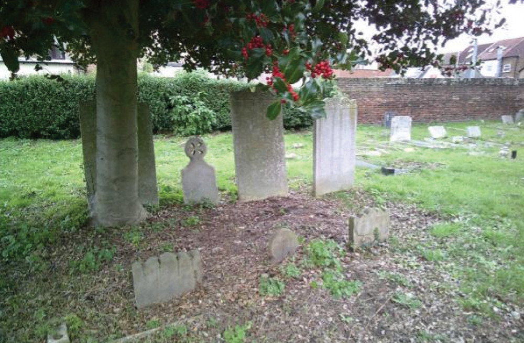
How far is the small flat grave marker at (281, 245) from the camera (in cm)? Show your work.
Edge pixels: (282, 228), (281, 262)
Physical size across the line of sight ≈ 32.6 cm
Size in the image = √((282 - 281)² + (262 - 228)²) = 34 px
Focal length ≈ 370 px
Distance from the camera = focal length · physical size / size in the image = 370 · 32.6 / 34 = 354.8 cm
